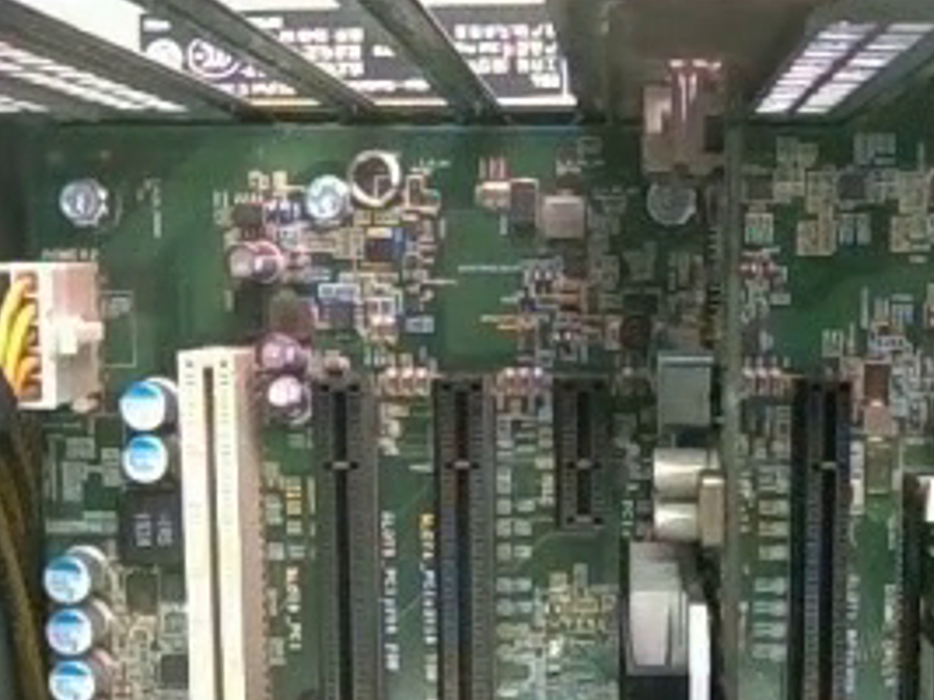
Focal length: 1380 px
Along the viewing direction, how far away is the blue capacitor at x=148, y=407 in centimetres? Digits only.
23.2
